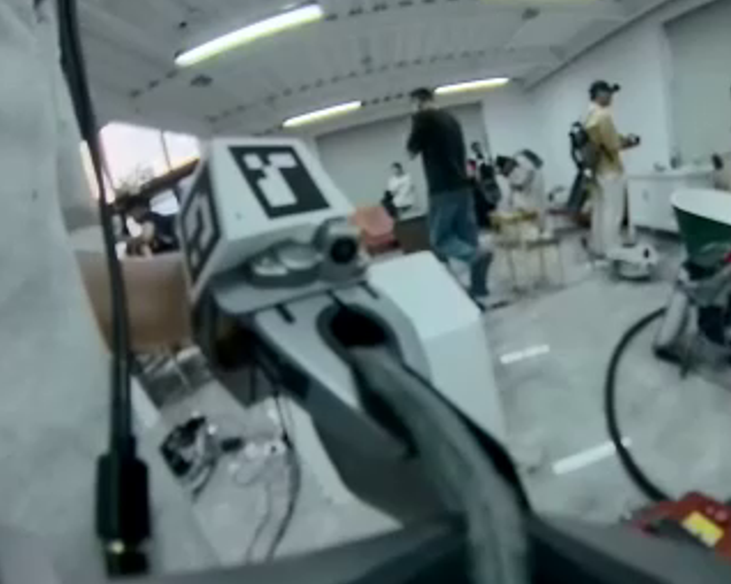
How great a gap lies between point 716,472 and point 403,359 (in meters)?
1.253

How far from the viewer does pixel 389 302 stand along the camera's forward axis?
0.793 ft

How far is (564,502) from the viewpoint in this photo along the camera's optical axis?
0.847 m

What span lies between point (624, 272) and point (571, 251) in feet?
4.386

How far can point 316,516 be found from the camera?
4.127 ft

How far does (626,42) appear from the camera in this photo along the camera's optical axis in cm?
316.1

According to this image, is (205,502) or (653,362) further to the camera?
(205,502)

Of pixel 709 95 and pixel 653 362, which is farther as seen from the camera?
pixel 709 95

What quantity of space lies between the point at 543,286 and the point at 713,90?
9.367ft

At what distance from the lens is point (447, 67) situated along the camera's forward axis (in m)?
5.107

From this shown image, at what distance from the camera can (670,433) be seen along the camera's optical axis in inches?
33.64

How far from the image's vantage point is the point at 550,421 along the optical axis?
4.010 ft

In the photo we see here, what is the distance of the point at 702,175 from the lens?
2319mm

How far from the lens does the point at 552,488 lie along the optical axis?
91.8 cm

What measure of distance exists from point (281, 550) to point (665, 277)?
3090mm

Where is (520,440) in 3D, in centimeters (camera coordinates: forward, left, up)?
(120.4, -59.4, -60.1)

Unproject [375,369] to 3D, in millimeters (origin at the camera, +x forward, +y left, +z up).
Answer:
(178, -4, -39)

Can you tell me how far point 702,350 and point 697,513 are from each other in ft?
4.569

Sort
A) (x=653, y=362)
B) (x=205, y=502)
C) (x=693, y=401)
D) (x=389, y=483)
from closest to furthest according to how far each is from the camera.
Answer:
(x=389, y=483) → (x=693, y=401) → (x=653, y=362) → (x=205, y=502)

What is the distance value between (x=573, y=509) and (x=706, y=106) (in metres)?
4.176

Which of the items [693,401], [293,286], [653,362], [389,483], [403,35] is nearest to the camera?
[389,483]

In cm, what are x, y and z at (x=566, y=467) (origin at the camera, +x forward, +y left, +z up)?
(96.9, -67.4, -62.8)

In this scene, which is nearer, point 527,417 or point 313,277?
point 313,277
